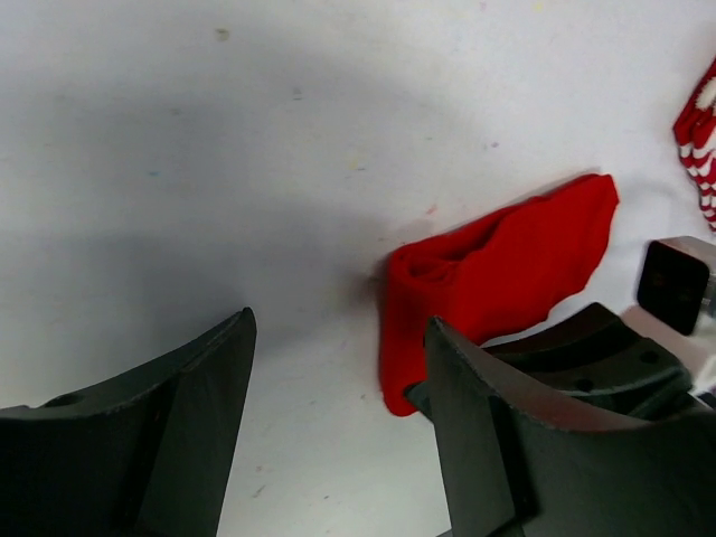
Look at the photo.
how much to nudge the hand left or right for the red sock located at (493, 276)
2.9 inches to the right.
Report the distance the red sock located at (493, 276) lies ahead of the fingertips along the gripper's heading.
2.2 inches.
